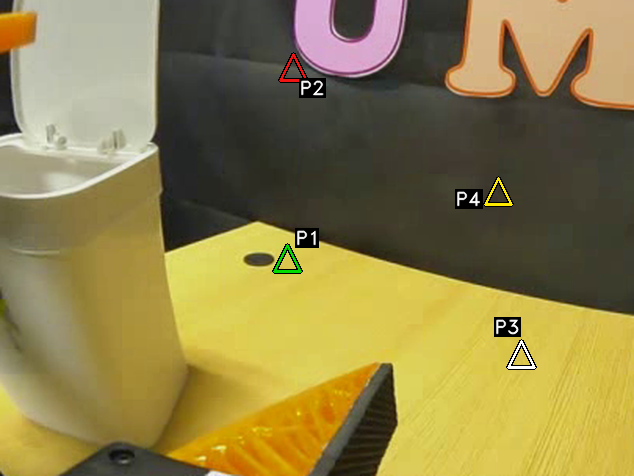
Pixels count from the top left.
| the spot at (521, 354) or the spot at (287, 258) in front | The spot at (521, 354) |
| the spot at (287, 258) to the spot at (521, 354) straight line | 432 millimetres |
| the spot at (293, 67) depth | 973 millimetres |
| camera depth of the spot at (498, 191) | 792 millimetres |
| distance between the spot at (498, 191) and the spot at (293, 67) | 490 millimetres |
